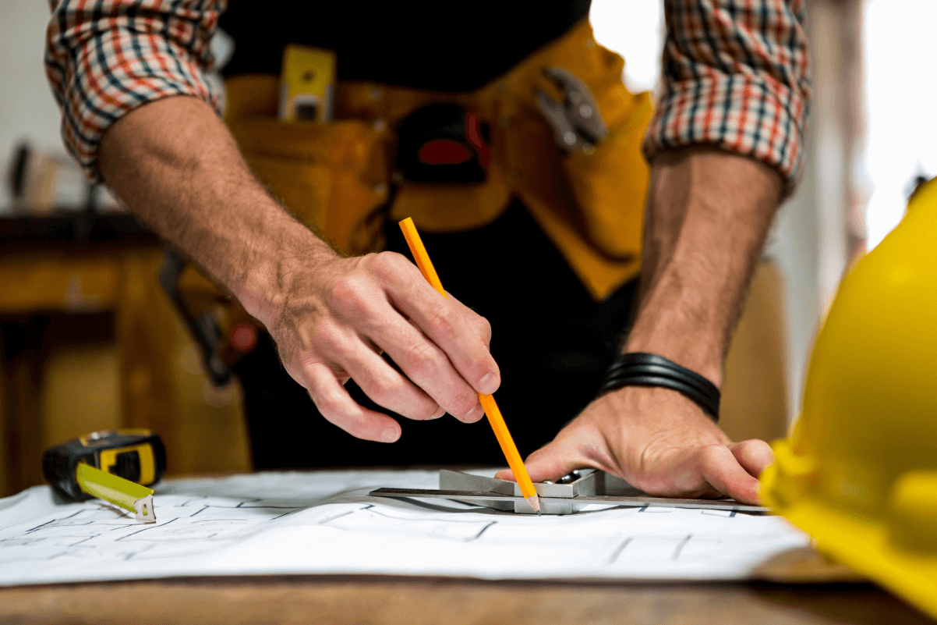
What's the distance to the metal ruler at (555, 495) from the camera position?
563mm
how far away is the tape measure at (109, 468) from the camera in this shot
653mm
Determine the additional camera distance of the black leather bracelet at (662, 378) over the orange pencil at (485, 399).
104mm
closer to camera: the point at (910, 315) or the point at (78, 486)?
the point at (910, 315)
